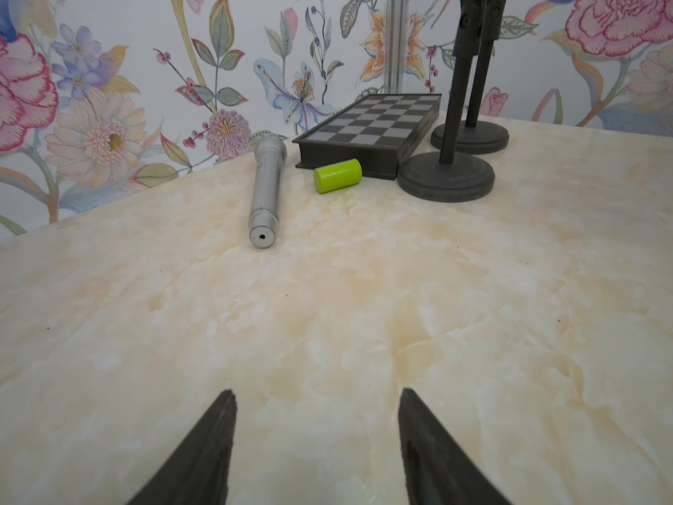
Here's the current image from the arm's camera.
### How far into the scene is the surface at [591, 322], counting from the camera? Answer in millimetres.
205

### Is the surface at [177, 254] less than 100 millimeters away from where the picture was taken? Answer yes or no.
No

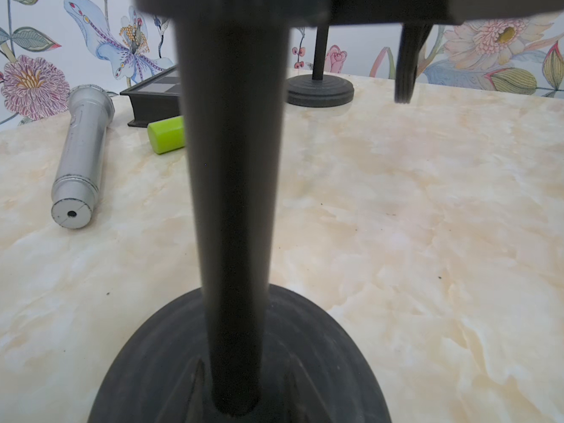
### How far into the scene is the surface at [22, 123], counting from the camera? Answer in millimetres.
372

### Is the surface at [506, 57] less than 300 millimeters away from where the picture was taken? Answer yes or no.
No

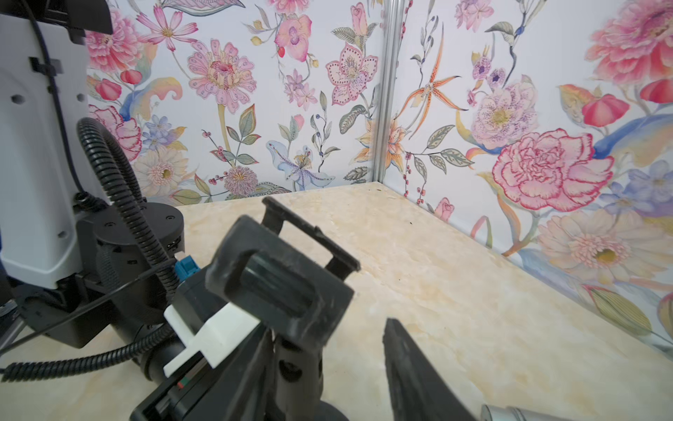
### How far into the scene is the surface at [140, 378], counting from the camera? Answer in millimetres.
243

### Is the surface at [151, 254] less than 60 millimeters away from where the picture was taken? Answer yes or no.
No

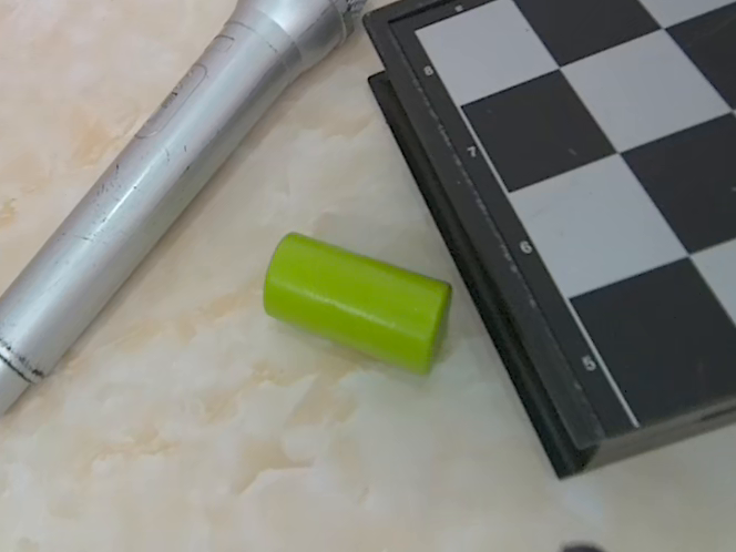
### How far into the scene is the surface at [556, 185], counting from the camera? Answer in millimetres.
257

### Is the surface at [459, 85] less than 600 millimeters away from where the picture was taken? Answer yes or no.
Yes

